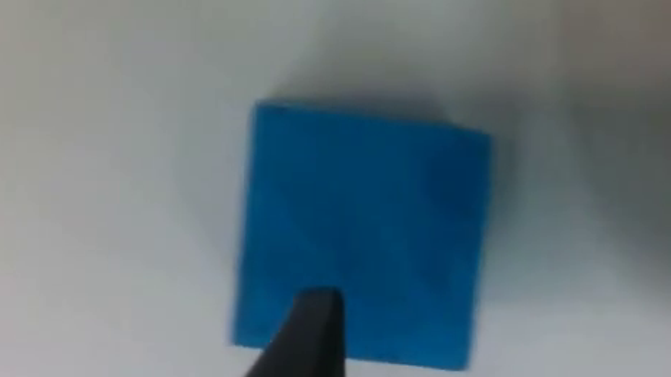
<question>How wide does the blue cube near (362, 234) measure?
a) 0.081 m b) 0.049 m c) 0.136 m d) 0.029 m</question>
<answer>b)</answer>
